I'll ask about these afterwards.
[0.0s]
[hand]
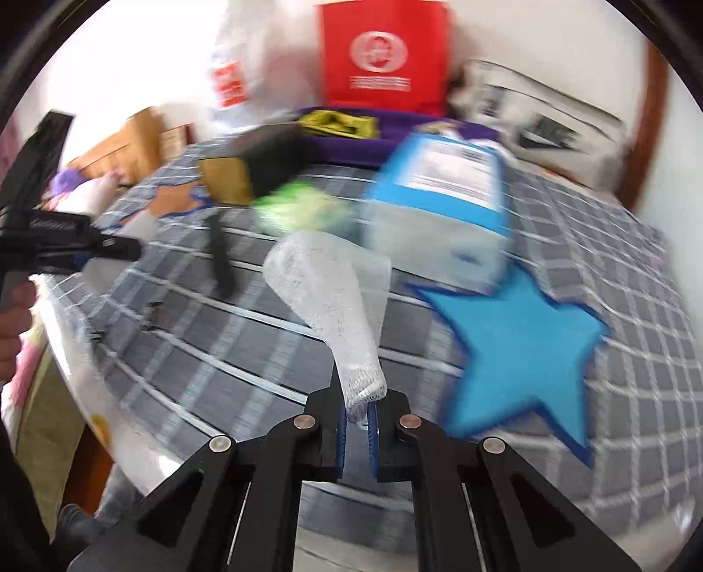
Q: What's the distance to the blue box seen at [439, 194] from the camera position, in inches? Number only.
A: 6.3
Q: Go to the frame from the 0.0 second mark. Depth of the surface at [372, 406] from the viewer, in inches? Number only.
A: 3.5
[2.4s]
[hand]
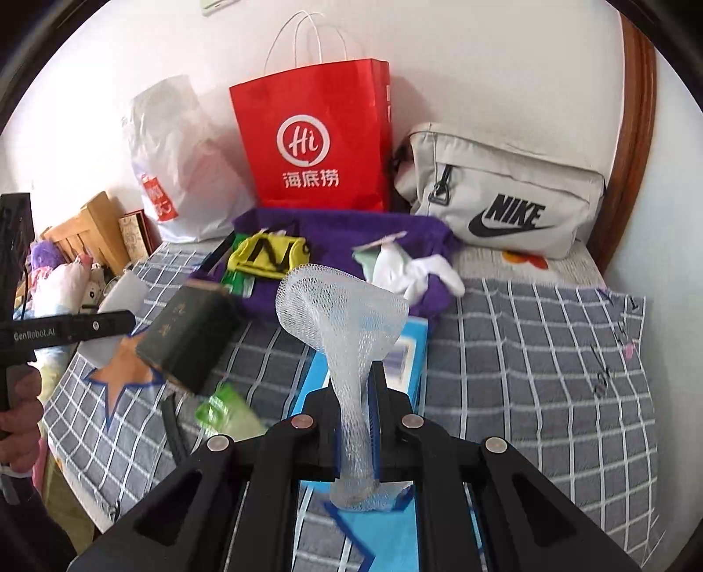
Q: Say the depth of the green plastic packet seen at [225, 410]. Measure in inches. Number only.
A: 8.5
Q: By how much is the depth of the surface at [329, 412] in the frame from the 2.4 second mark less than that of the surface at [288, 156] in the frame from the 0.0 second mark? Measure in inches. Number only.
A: 7.5
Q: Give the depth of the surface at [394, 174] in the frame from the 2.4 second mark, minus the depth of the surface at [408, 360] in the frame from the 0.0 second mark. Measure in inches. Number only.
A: 10.6
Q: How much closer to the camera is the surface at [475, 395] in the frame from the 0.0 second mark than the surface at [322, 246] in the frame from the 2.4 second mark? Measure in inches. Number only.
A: 10.9
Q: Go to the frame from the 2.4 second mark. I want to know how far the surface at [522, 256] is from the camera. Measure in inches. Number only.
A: 14.7
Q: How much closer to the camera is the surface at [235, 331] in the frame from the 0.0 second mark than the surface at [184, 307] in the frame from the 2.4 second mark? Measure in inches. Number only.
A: 3.9
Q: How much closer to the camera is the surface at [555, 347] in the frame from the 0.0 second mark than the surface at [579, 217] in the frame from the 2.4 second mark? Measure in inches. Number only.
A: 6.4
